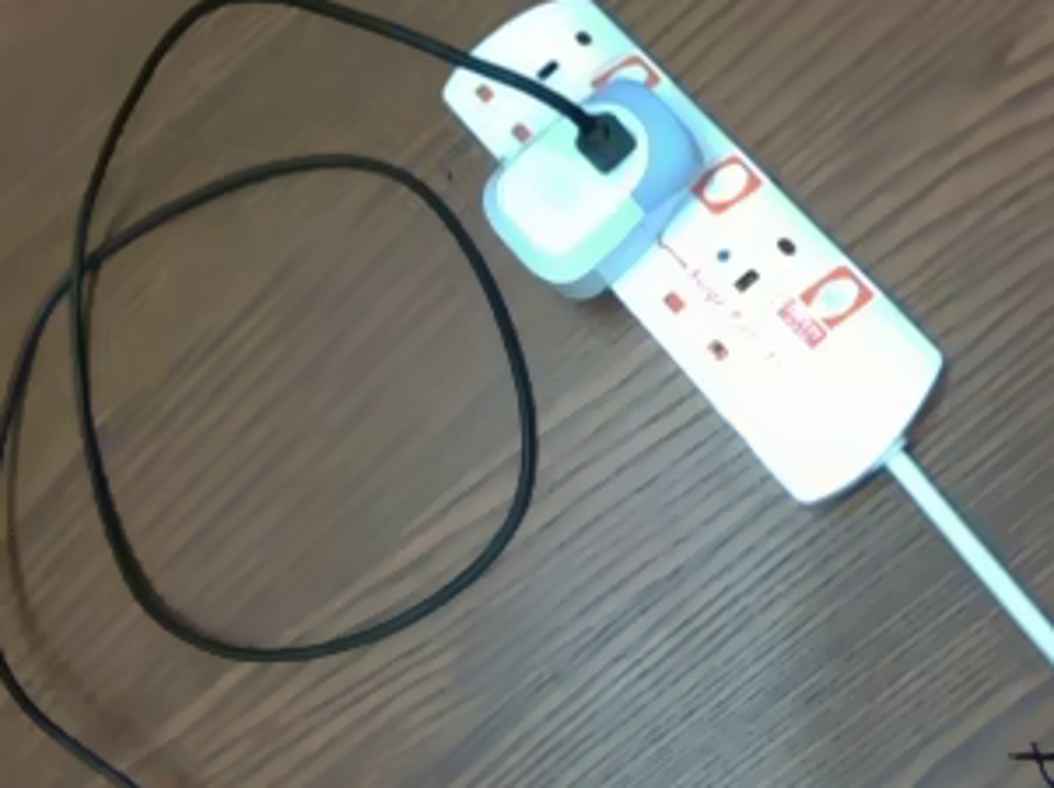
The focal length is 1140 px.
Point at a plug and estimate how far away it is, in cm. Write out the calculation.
Location: (586, 197)
Endpoints: (519, 254), (677, 120)
Apparent size = √((677 − 519)² + (254 − 120)²) = 207 px
True size ≈ 6.6 cm
Distance = focal length × true size ÷ apparent size = 1140 × 6.6 ÷ 207 = 36.3 cm
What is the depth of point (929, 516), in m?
0.370
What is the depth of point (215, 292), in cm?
47.1
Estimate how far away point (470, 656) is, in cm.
41.1
